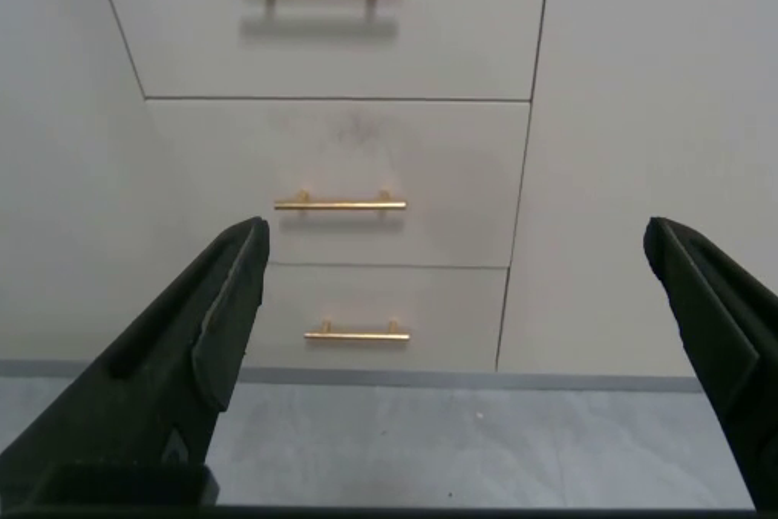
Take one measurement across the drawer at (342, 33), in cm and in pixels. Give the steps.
Actual size ~ 37.3 cm
Edges: (124, 33), (538, 33)
Size in pixels = 538 - 124 = 414 px
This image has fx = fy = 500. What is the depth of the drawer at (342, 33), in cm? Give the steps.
Depth = focal length * actual size / size in pixels = 500 * 37.3 / 414 = 45.0 cm
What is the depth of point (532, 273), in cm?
64.7
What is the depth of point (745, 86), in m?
0.477
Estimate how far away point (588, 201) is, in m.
0.568
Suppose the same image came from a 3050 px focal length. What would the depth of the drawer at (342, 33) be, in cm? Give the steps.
Depth = focal length * actual size / size in pixels = 3050 * 37.3 / 414 = 274.8 cm
